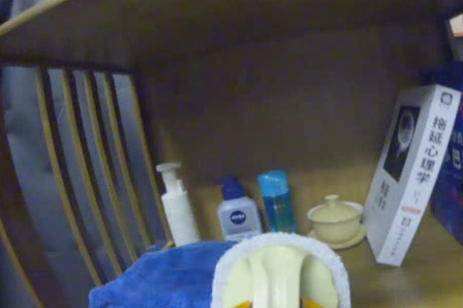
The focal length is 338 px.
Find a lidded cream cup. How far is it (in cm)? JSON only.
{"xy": [336, 219], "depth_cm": 45.0}
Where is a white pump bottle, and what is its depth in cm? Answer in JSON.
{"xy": [177, 201], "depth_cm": 49.7}
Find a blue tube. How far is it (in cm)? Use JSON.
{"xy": [277, 201], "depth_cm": 47.1}
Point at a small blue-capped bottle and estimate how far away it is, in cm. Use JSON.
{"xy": [239, 213], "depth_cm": 49.5}
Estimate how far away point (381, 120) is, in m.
0.53
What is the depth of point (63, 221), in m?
0.60
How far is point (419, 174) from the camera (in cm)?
36.6
